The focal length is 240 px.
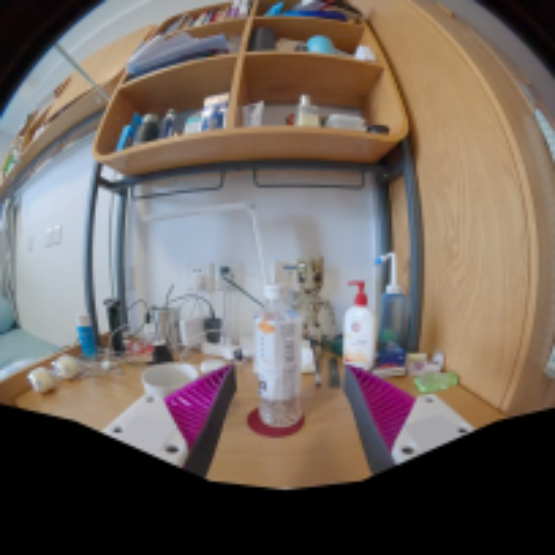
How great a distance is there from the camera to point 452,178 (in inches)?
13.40

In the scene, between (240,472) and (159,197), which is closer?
(240,472)

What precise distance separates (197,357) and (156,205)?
1.632 ft

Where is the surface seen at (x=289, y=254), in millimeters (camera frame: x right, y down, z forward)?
(36, -68, 696)

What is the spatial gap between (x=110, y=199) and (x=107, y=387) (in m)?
0.677

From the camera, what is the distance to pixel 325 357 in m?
0.564

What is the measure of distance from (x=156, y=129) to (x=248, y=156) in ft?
0.910

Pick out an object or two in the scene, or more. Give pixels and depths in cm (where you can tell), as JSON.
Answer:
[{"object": "clear plastic bottle", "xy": [278, 368]}, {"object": "pale wooden desk", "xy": [104, 401], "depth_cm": 29.5}, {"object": "wooden panel", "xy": [472, 202], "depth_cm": 29.8}, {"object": "white pump dispenser", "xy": [360, 327], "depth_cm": 45.8}, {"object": "round red coaster", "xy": [273, 431], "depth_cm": 28.9}, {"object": "socket", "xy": [221, 276], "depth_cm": 69.2}]

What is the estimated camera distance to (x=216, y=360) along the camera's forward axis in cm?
53.8

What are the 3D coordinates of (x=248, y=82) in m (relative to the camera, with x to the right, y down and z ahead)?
(-0.095, -0.591, 0.535)

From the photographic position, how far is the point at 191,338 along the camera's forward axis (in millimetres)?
586

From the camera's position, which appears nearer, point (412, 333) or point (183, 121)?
point (412, 333)

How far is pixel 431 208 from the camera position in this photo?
43.7cm

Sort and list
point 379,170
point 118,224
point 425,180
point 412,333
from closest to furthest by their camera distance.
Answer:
point 425,180
point 412,333
point 379,170
point 118,224

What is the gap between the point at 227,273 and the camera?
0.692m

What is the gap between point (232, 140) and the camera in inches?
17.62

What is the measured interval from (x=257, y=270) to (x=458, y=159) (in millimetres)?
598

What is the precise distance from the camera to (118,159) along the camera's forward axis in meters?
0.430
